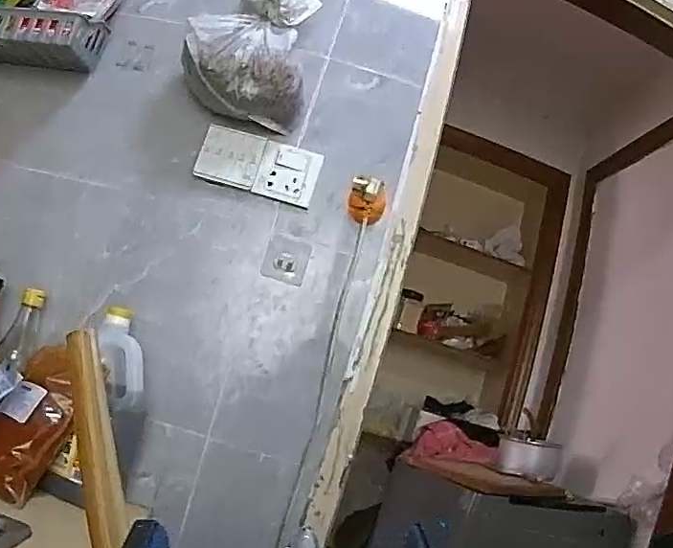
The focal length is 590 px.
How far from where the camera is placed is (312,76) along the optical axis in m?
0.881

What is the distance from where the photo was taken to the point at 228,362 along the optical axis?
0.787m

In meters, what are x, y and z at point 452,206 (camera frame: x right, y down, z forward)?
(0.470, -0.283, 2.362)

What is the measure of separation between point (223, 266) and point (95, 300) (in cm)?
18.7

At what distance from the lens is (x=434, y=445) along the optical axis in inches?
73.57

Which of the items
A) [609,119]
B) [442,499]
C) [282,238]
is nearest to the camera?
[282,238]

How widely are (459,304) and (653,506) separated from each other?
47.73 inches

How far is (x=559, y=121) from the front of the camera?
2338mm

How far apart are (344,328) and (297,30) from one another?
0.480 meters

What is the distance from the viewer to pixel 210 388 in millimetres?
777

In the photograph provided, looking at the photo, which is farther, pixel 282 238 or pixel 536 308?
pixel 536 308

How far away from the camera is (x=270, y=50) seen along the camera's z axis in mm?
786

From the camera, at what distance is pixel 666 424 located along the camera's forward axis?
4.258ft

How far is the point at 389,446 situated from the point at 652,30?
162.3cm

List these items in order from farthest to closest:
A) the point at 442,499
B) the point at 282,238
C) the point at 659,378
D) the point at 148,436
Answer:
the point at 659,378
the point at 442,499
the point at 282,238
the point at 148,436

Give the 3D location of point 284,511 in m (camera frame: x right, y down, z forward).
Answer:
(-0.069, 0.327, 0.766)

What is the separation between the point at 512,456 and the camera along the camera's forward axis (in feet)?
5.083

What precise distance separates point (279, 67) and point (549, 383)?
1.646 meters

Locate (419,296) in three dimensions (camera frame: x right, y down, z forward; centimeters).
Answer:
(32.2, 8.2, 226.8)

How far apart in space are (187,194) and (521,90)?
1.854m

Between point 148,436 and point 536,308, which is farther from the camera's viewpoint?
point 536,308

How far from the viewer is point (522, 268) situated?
89.21 inches
